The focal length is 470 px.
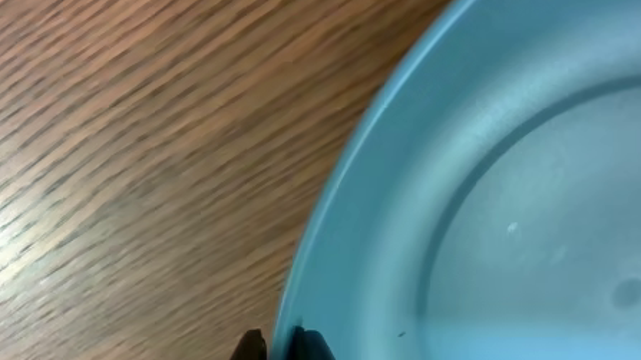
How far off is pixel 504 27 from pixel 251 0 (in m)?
0.057

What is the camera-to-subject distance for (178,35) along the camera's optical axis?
10.4 centimetres

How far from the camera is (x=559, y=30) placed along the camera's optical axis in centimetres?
10.8

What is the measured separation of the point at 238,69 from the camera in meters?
0.108

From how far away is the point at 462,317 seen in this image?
0.398 ft

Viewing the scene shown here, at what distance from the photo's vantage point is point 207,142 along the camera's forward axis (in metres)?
0.111

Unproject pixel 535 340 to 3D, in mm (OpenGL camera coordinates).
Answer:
(55, -42, -124)

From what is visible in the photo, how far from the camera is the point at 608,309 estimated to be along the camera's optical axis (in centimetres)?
12.3

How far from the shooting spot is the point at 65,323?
4.68 inches

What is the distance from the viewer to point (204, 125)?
0.362ft

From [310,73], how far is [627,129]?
76 mm

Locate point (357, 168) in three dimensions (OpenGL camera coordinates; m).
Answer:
(0.008, 0.003, -0.109)

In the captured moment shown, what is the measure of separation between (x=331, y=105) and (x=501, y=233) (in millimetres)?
53

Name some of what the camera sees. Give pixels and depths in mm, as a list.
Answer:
- worktop (22, 112): 105 mm
- pale blue dish (551, 197): 118 mm

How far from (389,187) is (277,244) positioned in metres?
0.032
